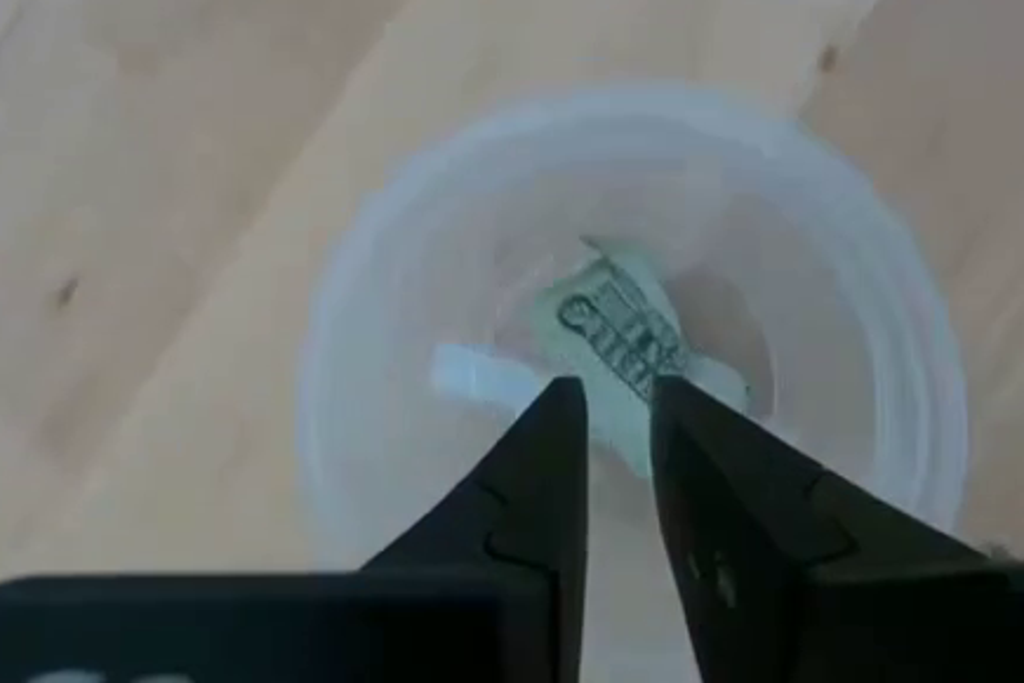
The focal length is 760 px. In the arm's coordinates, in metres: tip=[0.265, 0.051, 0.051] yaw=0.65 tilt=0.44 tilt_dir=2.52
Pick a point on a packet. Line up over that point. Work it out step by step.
Packet: pixel (620, 326)
Where the gripper would land: (623, 373)
Offset right in the image ≈ 0.000 m
Offset up in the image ≈ 0.010 m
Image right, in the arm's axes = (cos(yaw), sin(yaw)) = (cos(0.65), sin(0.65)) = (0.796, 0.605)
Image up, in the arm's axes = (-sin(yaw), cos(yaw)) = (-0.605, 0.796)
Move = offset right × image right + offset up × image up = 0.000 × (0.796, 0.605) + 0.010 × (-0.605, 0.796) = (-0.006, 0.008) m
New position = tip + move = (0.265, 0.051) + (-0.006, 0.008) = (0.259, 0.059) m
Length of the move = √((-0.006)² + 0.008²) = 0.010 m
Lined up before moving (within 0.02 m)? 0.010 < 0.02, so yes
